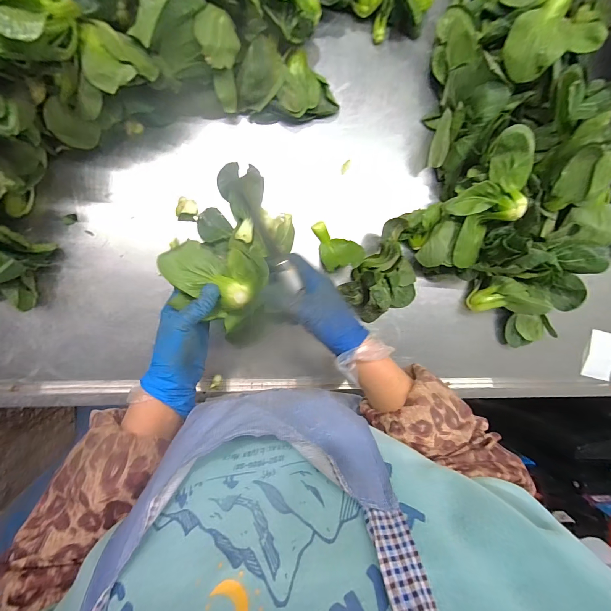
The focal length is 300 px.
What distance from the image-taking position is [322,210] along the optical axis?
1.639 ft

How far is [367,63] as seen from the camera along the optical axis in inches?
17.61

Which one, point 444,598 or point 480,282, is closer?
point 444,598

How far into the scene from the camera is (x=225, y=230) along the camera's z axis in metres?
0.428

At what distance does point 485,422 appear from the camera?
1.137 feet

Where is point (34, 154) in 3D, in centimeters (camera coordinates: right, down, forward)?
(-32.1, -17.9, 35.3)

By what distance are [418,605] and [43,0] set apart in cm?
53.8

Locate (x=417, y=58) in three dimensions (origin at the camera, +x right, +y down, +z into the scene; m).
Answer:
(0.167, -0.369, 0.458)

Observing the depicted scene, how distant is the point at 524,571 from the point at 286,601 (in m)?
0.133

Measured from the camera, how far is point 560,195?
418 mm

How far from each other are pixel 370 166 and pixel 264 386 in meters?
0.388

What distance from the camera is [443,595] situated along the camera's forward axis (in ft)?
0.529

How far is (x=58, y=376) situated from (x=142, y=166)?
31.4 cm

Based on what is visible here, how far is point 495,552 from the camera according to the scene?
18.2cm

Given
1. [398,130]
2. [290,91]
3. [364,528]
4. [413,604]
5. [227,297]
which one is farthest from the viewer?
[398,130]

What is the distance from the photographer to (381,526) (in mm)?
189

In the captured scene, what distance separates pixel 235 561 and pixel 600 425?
119.9 cm

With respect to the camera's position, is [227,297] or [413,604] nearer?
[413,604]

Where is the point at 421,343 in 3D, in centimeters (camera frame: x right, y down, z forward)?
(19.0, 6.1, 50.5)

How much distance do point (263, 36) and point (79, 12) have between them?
202 mm

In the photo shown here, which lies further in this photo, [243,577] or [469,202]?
[469,202]

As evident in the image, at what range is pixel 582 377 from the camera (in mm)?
563

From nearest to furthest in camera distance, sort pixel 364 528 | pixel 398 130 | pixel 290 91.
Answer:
pixel 364 528, pixel 290 91, pixel 398 130
